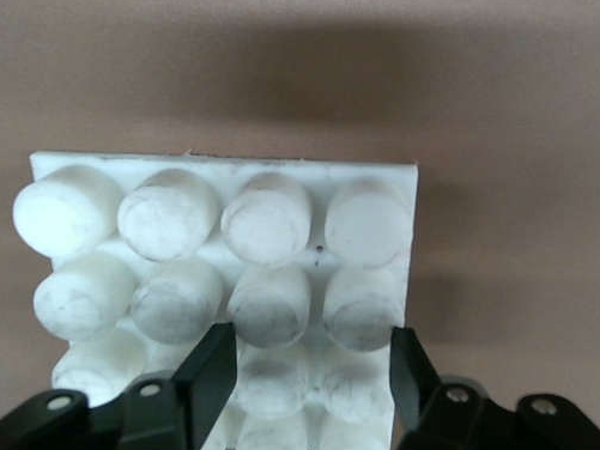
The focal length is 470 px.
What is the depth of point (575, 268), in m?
0.17
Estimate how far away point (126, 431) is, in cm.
9.9
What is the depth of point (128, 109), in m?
0.15
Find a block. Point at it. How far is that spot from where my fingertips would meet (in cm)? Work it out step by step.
Where the fingertips would meet: at (316, 347), depth ≈ 16.4 cm
Block: at (164, 245), depth ≈ 14.0 cm
Ahead = object depth − fingertip depth = 14.0 − 16.4 = -2.4 cm
Right of the fingertips ≈ -4.4 cm
Down from the fingertips ≈ -4.0 cm
Straight-line distance = √(ahead² + right² + down²) = √((-2.4)² + (-4.4)² + (-4.0)²) = 6.4 cm
